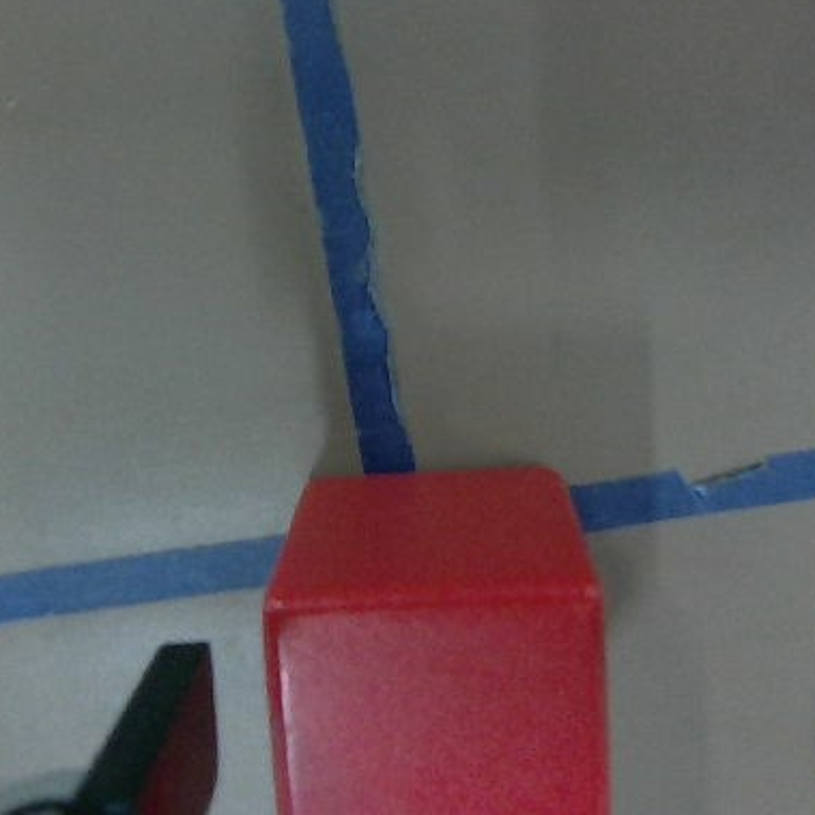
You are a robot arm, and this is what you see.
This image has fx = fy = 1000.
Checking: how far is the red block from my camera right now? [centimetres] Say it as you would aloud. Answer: Fourteen centimetres
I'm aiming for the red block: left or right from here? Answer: Left
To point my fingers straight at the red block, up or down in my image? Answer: Up
